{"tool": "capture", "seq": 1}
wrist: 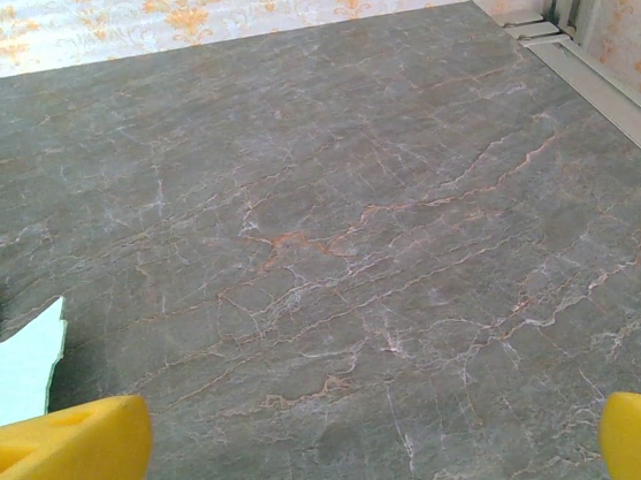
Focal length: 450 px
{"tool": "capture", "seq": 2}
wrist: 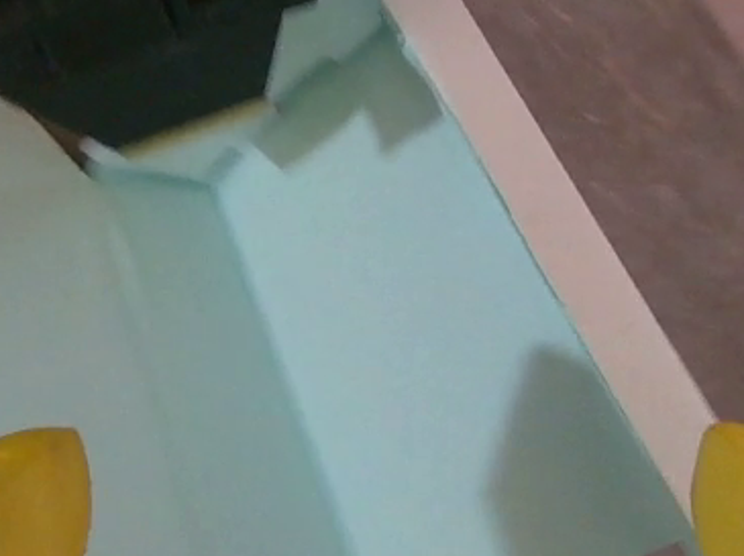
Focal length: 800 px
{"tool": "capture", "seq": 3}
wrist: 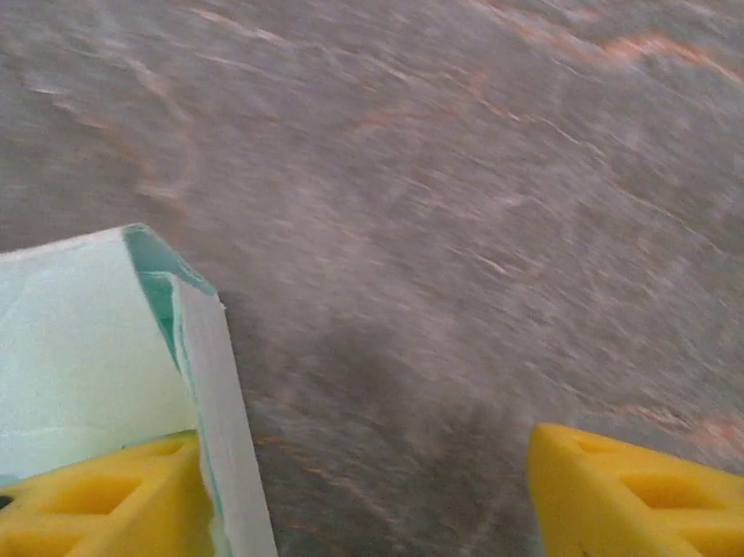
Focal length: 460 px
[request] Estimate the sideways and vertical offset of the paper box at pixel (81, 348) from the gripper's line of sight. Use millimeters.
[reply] 49 left, 29 up
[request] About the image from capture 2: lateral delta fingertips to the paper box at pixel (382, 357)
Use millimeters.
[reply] 2 left
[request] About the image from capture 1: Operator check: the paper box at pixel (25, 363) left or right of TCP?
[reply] left
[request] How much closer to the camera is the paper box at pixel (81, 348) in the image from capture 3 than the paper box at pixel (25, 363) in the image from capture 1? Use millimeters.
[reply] 99
